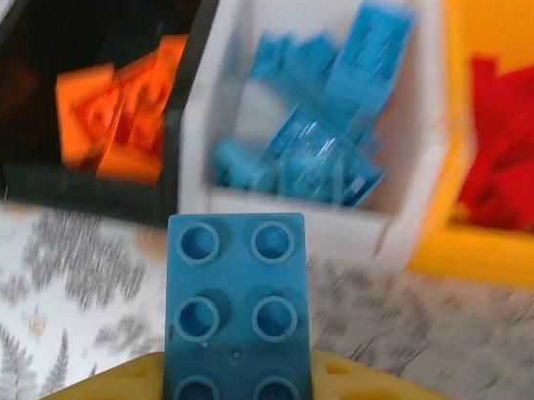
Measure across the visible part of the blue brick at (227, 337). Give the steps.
Physical size ≈ 3.0 cm
Edge pixels: (166, 337), (308, 337)
Apparent size = 308 − 166 = 142 px
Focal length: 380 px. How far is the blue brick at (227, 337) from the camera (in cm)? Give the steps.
Distance = focal length × physical size / apparent size = 380 × 3.0 / 142 = 8.0 cm
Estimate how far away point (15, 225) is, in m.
0.246
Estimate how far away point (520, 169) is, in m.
0.208
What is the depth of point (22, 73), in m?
0.225
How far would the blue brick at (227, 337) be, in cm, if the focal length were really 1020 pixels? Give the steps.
Distance = focal length × physical size / apparent size = 1020 × 3.0 / 142 = 21.5 cm
